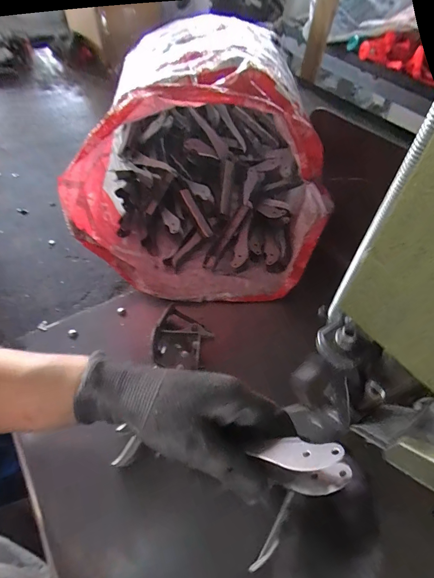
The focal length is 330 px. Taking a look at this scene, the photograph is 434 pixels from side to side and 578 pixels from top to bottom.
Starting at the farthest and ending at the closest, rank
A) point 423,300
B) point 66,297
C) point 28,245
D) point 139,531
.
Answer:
point 28,245, point 66,297, point 139,531, point 423,300

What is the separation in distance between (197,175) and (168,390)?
0.462 meters

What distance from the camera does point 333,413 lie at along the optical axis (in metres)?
0.274

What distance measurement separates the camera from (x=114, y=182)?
0.541m

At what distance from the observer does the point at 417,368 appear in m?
0.139

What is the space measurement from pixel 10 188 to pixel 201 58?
1.574 feet

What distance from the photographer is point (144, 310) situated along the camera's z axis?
0.456 metres

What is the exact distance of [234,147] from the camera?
57.7 centimetres

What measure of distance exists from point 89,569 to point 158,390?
1.103 feet

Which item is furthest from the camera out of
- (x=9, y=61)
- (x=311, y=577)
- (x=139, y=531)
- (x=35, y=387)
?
(x=9, y=61)

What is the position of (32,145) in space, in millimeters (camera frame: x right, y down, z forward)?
(-431, -334, 760)

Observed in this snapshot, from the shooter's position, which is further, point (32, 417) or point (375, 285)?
point (32, 417)

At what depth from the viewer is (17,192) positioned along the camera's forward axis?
24.70 inches

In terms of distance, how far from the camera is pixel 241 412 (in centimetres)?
21.4

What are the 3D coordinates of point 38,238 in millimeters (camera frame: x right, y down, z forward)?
(-294, -83, 536)

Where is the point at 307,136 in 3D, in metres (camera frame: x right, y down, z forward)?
(0.101, -0.170, 0.365)

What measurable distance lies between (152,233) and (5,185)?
1.159 feet

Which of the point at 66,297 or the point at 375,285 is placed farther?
the point at 66,297

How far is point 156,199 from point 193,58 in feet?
0.756

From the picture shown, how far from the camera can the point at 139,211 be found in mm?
539

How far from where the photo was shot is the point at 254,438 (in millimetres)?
212

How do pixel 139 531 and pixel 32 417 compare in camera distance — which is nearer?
pixel 32 417

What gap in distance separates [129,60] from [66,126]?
282 millimetres
